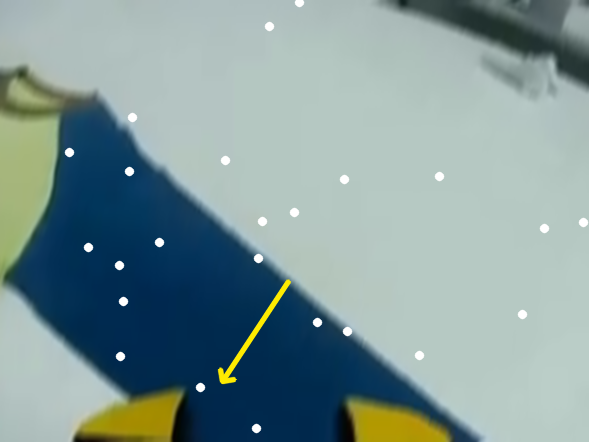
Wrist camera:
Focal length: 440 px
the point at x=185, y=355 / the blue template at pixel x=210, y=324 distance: 1 inch
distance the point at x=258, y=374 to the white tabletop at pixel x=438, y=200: 9 inches
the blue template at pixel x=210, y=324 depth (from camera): 9 inches
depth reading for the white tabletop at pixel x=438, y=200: 14 inches
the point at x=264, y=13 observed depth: 26 inches
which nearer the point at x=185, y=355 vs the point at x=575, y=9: the point at x=185, y=355
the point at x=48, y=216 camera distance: 10 inches
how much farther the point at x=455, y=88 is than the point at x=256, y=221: 10 inches
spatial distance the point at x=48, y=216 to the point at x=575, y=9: 86 inches
